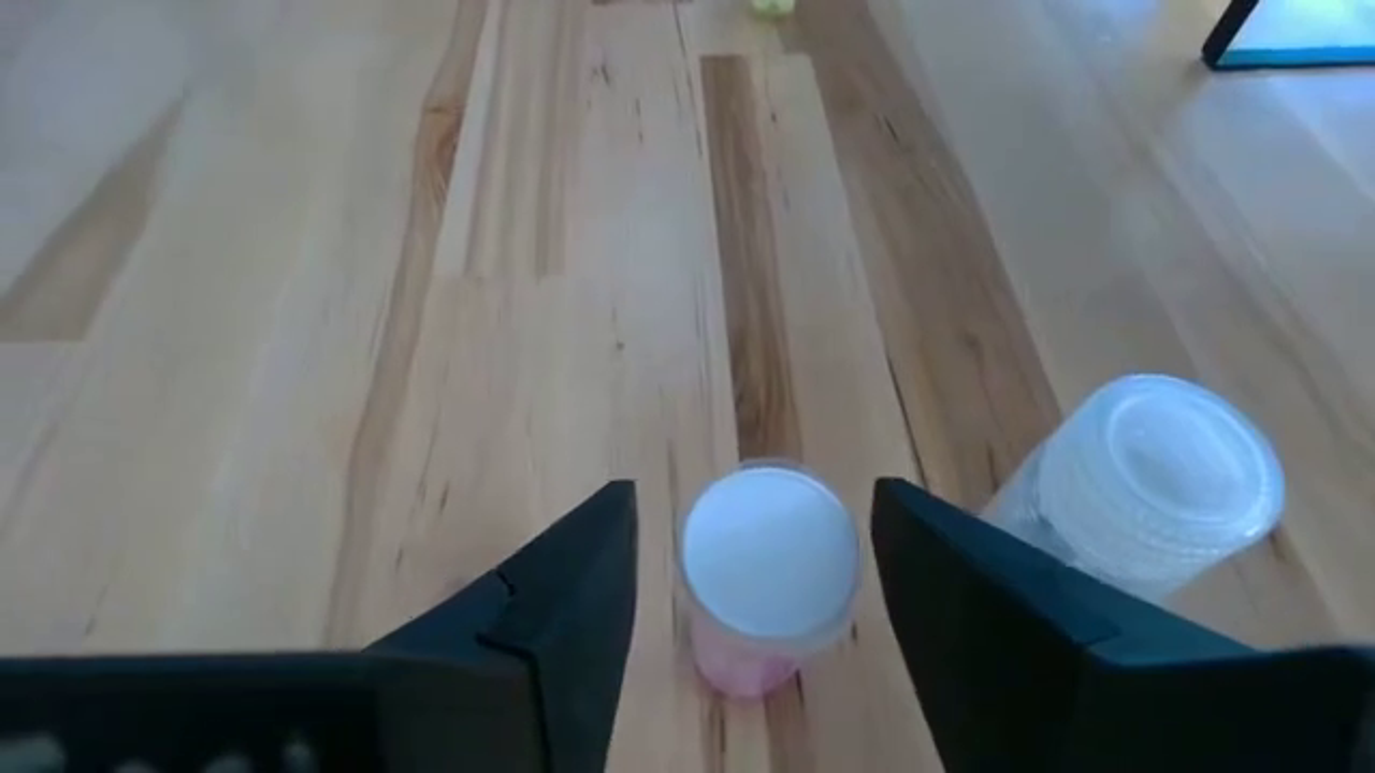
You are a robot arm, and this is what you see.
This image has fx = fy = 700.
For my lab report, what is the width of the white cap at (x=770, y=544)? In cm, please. 2.5 centimeters
